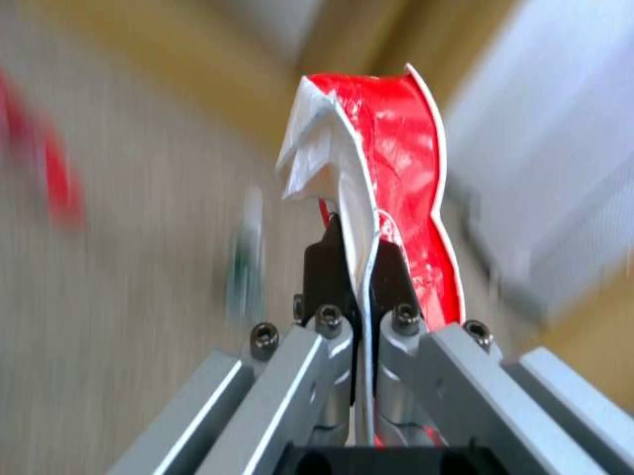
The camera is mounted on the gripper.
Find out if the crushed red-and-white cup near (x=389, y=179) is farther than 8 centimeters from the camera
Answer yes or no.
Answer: yes
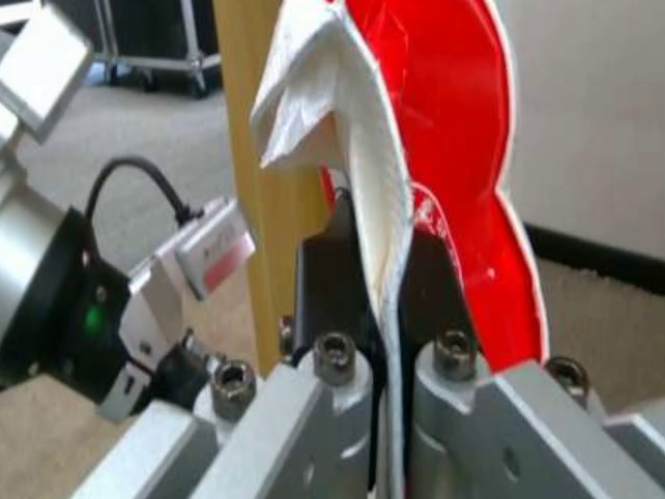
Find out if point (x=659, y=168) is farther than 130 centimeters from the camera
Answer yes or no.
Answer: no
